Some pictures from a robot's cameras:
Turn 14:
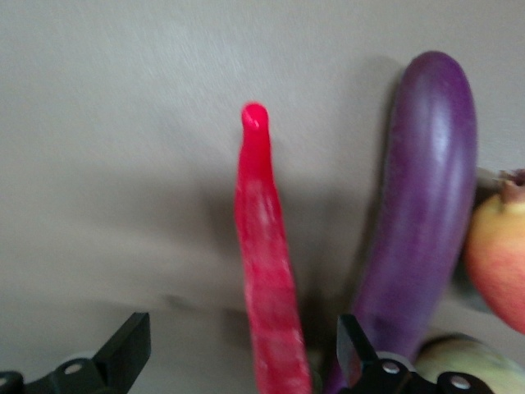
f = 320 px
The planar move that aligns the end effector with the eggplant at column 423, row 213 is 7cm right and 6cm up.
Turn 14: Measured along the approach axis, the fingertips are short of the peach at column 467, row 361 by 1cm.
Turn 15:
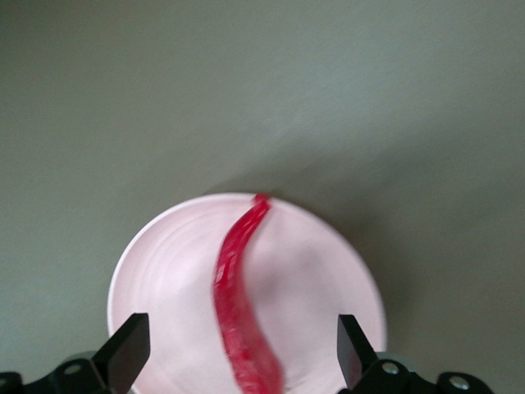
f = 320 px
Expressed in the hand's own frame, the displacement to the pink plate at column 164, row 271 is 7cm left, 0cm up and 8cm forward.
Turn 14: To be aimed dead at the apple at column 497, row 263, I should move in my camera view up.
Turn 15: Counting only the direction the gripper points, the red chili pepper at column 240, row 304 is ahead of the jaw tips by 7cm.
